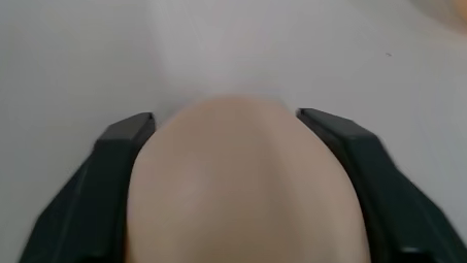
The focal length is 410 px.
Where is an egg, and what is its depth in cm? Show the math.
Pixel: (247, 253)
Endpoints: (127, 221), (363, 221)
Size in pixels = 363 − 127 = 236 px
Real size ≈ 3.6 cm
Distance = focal length × real size ÷ size in pixels = 410 × 3.6 ÷ 236 = 6.3 cm
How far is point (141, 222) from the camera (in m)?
0.062
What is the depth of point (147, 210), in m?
0.063
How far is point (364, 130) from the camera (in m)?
0.079
